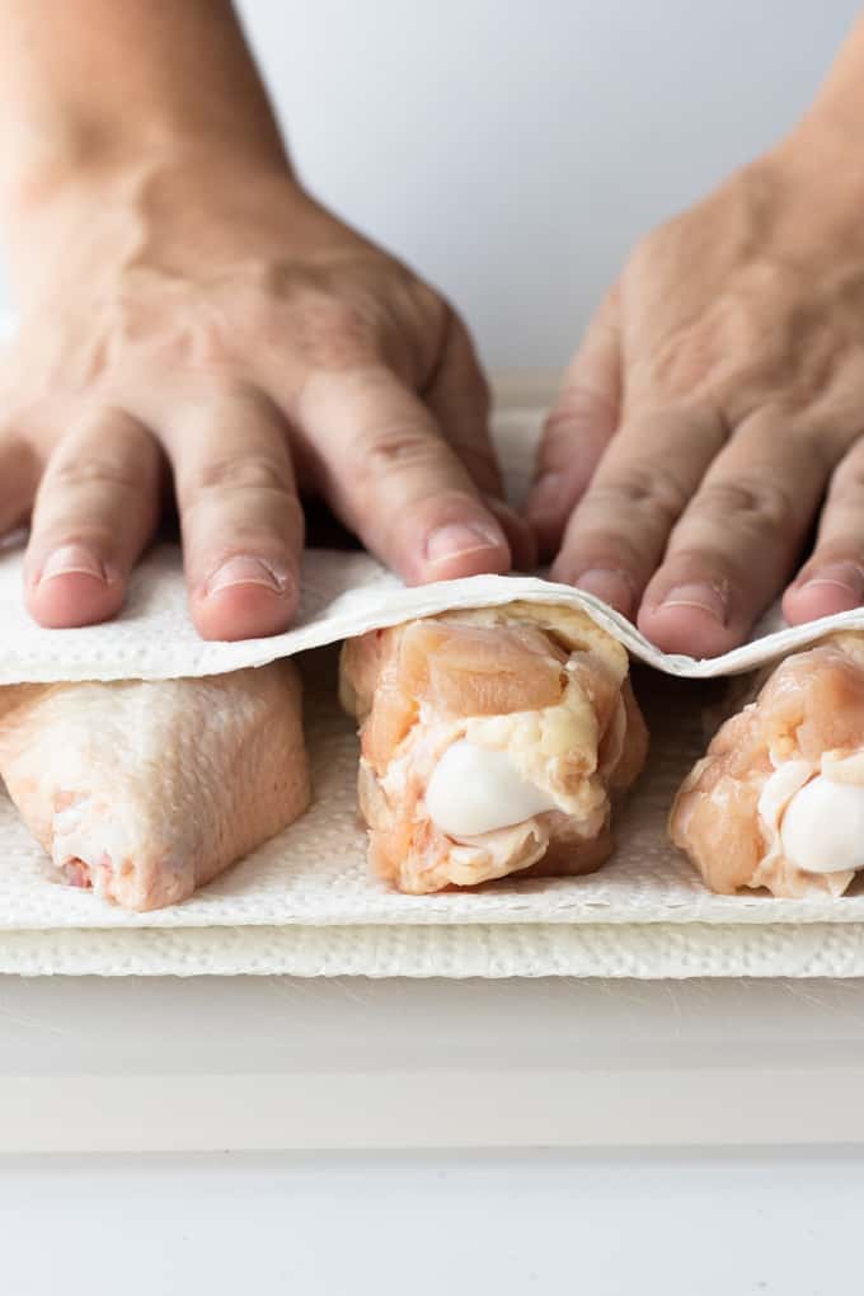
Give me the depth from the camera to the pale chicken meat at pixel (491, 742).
About 37.2 cm.
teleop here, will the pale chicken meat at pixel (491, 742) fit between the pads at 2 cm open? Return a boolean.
False
